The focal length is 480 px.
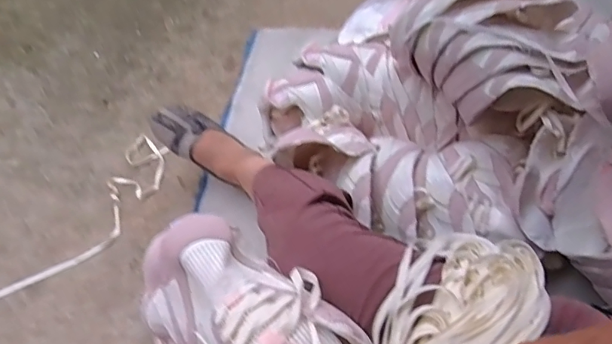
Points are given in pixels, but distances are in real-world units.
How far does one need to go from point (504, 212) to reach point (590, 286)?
17.4 cm

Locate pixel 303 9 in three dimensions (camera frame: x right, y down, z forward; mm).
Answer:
(0, -358, 1090)

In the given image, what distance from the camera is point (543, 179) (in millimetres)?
643

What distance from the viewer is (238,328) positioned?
0.405 meters

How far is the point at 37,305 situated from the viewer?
898 mm

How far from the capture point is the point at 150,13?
1.161 m

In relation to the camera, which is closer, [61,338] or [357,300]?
[357,300]

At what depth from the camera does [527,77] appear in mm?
640

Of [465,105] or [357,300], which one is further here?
[465,105]

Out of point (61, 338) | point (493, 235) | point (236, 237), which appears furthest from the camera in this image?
point (61, 338)

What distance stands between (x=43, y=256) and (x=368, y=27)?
2.484ft

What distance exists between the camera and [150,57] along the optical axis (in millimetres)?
1103

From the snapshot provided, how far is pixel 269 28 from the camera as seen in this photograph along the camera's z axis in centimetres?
108.1

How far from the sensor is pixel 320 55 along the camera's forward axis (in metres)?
0.807

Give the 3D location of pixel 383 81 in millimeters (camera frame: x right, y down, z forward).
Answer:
(132, -151, 802)

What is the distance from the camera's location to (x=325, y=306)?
43.4 cm

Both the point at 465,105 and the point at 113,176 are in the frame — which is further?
the point at 113,176

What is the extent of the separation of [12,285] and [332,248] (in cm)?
74.4

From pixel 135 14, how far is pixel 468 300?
1040 millimetres

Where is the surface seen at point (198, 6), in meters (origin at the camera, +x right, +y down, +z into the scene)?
(-0.239, -0.374, 1.148)

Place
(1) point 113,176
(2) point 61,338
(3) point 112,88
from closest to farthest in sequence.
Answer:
(2) point 61,338 → (1) point 113,176 → (3) point 112,88

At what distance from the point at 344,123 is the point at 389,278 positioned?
1.265ft

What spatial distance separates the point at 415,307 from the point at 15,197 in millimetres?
893
